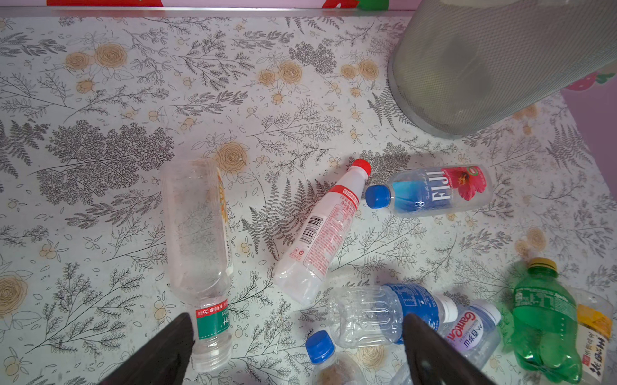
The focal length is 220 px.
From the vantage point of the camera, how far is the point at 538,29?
0.697 feet

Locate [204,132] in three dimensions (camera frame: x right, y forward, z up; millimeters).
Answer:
(-139, 310, 90)

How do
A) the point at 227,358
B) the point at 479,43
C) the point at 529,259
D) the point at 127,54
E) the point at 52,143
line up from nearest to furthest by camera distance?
1. the point at 227,358
2. the point at 479,43
3. the point at 52,143
4. the point at 127,54
5. the point at 529,259

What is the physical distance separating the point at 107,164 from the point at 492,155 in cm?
61.0

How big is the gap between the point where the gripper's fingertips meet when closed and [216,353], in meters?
0.176

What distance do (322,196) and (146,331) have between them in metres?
0.264

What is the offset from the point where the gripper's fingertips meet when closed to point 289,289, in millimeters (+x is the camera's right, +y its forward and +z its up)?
(-13, 136, -40)

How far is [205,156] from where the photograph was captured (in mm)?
303

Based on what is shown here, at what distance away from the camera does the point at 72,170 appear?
27.0 centimetres

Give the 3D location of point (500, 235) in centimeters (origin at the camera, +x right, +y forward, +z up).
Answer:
(33.2, 35.8, -5.5)

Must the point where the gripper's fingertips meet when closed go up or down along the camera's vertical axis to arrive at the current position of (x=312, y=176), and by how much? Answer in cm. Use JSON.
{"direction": "up", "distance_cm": 8.2}

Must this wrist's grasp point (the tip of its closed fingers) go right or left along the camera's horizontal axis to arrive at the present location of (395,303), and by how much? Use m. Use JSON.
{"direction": "right", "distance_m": 0.107}

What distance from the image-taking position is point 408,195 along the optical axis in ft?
0.934

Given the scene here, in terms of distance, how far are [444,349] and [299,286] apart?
17.1 cm

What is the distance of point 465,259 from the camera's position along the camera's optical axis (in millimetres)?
337

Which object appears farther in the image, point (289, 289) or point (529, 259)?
point (529, 259)

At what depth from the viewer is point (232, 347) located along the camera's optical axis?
0.847 feet

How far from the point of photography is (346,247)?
30.9 cm

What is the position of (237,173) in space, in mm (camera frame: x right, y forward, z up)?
(-90, 305, 34)

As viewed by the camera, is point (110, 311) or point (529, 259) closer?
point (110, 311)

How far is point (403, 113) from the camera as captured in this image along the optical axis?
37.8 cm

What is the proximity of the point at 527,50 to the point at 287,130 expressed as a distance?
0.939 ft

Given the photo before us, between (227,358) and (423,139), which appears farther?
(423,139)

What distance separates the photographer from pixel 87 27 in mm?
314

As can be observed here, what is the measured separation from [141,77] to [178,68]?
0.169 ft

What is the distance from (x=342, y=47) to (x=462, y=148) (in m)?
0.275

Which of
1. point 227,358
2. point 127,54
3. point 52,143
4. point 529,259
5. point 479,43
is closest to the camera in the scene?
point 227,358
